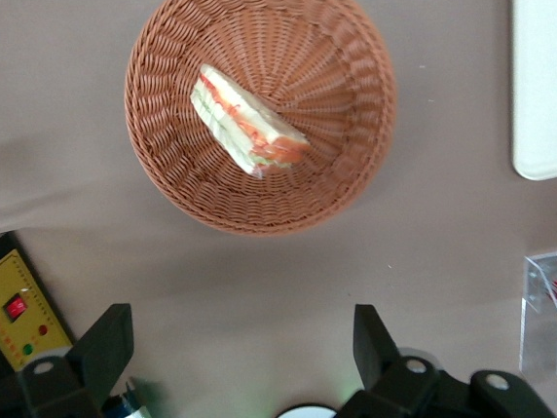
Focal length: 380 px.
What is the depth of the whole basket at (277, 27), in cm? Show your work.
Actual size ≈ 28.9 cm
Edge pixels: (125, 98), (394, 98)
Size in the image = 394 - 125 = 269 px
Depth = focal length · actual size / size in the image = 380 · 28.9 / 269 = 40.8 cm
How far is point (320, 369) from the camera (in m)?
0.61
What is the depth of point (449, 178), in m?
0.50
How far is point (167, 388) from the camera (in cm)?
62.6
